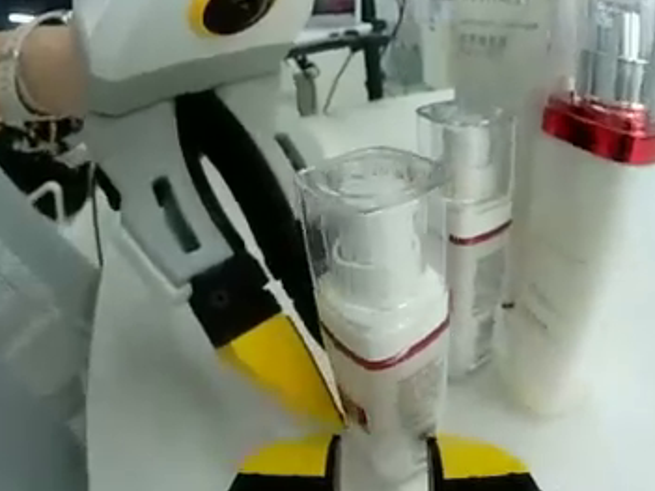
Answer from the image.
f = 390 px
Looking at this photo, what's the depth of the spot at pixel (x=396, y=346)?
(A) 11 inches
(B) 5 inches
(C) 8 inches
(D) 4 inches
(D)
Depth reading at the spot at pixel (x=338, y=148)?
(A) 8 inches
(B) 18 inches
(C) 27 inches
(D) 12 inches
(B)
Is the spot at pixel (x=489, y=116) more in the foreground than the spot at pixel (x=292, y=122)?
(A) Yes
(B) No
(A)
Checking: how far is the spot at pixel (x=465, y=126) from my camera right now?
(A) 9 inches
(B) 1 inch
(C) 2 inches
(D) 4 inches
(D)
In terms of distance from the camera, does the spot at pixel (x=92, y=68) exceed the spot at pixel (x=170, y=490)?
(A) Yes
(B) No
(B)
Roughly how far is the spot at pixel (x=396, y=346) from the spot at pixel (x=170, y=490) in the actual scene?
(A) 4 inches
(B) 5 inches
(C) 3 inches
(D) 8 inches
(B)
Estimate the distance that separates the spot at pixel (x=292, y=122) and the spot at pixel (x=489, y=116).
(A) 11 inches
(B) 7 inches
(C) 5 inches
(D) 3 inches
(D)
